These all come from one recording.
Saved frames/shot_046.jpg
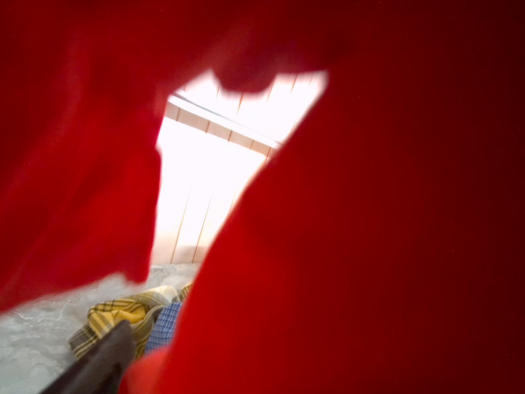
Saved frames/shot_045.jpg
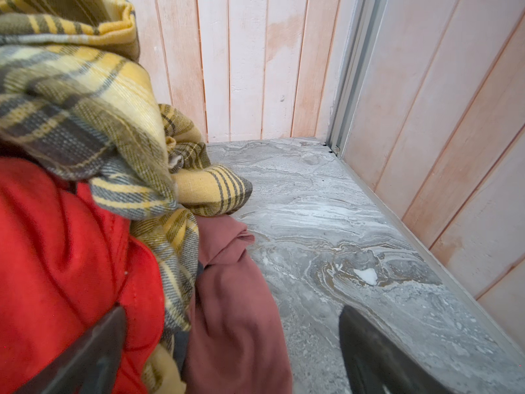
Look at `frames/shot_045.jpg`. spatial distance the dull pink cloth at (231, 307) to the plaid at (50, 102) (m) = 0.168
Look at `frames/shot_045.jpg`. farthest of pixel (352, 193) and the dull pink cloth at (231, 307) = pixel (352, 193)
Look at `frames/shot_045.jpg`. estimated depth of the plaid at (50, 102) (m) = 0.069
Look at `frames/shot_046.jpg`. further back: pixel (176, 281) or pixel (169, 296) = pixel (176, 281)
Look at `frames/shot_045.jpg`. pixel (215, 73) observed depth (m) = 0.406
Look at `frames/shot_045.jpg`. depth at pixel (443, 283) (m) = 0.245
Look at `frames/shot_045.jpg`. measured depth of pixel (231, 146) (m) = 0.447
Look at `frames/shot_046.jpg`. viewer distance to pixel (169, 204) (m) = 0.525
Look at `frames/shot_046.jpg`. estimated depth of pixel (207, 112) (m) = 0.462
